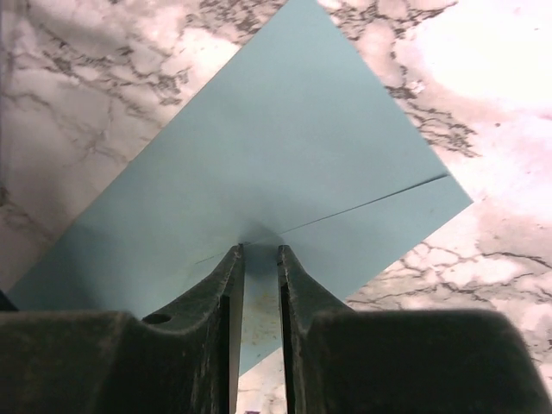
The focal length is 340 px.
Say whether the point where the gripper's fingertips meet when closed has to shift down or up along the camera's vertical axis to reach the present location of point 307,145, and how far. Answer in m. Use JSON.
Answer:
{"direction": "up", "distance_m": 0.046}

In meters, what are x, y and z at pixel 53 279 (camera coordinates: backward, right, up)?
(-0.160, -0.108, -0.034)

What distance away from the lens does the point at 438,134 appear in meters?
0.137

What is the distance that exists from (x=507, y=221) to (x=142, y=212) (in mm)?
161

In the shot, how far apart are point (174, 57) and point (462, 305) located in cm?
16.9

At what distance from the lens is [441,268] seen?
0.155 meters

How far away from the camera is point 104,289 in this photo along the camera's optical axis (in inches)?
6.30

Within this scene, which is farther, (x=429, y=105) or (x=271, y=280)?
(x=271, y=280)

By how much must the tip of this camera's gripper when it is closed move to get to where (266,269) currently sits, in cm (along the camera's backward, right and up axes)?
(-0.6, 0.0, -0.8)

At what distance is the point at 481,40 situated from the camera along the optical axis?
0.127 meters

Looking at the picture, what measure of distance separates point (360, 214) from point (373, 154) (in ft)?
0.085

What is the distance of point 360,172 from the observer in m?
0.142

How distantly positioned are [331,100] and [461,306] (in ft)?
0.376

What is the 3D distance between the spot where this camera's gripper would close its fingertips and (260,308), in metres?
0.030

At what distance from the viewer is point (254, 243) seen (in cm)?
15.1

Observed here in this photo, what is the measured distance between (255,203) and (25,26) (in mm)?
112

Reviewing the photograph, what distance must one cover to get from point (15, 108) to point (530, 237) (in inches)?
8.98

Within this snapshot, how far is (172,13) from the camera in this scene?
0.127 metres

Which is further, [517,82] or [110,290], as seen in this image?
[110,290]

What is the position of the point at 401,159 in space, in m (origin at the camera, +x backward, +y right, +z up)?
(-0.140, 0.051, 0.021)

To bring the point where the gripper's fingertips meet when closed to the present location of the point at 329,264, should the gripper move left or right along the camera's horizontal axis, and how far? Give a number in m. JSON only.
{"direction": "right", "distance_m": 0.029}

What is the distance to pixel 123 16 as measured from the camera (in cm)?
12.7

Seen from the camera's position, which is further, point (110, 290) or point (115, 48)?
point (110, 290)

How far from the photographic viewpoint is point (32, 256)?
157mm

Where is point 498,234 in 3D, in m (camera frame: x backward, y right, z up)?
(-0.149, 0.098, -0.011)
